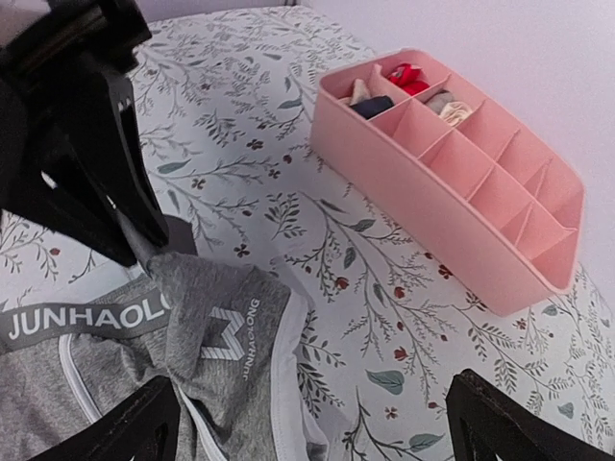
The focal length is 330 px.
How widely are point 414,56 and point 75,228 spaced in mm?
445

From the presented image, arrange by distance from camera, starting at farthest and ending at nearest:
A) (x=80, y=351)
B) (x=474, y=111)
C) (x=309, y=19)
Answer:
(x=309, y=19) > (x=474, y=111) > (x=80, y=351)

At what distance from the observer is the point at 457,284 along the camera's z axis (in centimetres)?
29.4

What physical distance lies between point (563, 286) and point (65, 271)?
42.3cm

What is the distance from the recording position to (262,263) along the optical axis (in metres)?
0.27

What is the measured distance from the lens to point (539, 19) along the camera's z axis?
0.29 m

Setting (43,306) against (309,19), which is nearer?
(43,306)

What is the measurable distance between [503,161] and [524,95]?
0.10m

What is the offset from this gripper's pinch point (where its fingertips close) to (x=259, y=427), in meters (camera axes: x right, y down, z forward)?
(-0.031, 0.066, 0.075)

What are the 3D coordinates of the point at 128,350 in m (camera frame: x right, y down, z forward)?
(-0.123, 0.083, 0.188)

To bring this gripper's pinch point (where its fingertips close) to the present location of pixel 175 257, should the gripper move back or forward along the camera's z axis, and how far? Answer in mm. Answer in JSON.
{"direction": "forward", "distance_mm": 44}

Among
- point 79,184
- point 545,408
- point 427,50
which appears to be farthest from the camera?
point 427,50

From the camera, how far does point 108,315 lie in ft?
0.68

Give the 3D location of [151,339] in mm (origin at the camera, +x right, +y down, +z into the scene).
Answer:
(-116, 82, 212)

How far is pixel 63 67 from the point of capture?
0.228 feet

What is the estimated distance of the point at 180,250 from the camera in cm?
14.6

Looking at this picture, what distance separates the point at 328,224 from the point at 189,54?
1.145 feet

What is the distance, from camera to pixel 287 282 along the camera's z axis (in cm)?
26.3

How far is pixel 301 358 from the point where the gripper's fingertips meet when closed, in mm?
144

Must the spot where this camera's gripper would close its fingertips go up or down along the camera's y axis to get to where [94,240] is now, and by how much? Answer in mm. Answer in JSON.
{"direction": "up", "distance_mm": 47}

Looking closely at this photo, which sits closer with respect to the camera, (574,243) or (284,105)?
(574,243)

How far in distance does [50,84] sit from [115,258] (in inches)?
2.94

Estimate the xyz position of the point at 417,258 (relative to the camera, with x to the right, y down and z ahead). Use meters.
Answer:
(0.104, 0.030, 0.301)

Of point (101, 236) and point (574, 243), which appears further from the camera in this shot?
point (574, 243)

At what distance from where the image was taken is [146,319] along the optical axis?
220 millimetres

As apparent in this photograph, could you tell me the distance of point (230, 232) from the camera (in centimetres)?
27.7

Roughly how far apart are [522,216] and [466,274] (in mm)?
96
